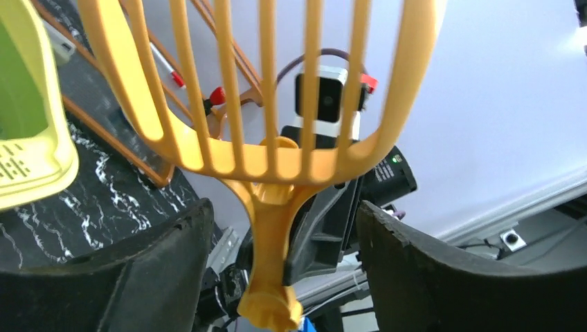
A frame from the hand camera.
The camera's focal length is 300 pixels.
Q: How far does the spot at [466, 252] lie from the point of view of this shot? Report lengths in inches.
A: 3.3 in.
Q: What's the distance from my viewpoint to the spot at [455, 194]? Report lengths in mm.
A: 782 mm.
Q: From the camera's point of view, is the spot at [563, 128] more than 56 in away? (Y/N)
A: N.
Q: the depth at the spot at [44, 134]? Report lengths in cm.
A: 35.6 cm.
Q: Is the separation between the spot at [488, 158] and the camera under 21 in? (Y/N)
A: N.
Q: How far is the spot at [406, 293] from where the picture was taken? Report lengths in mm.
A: 86 mm.
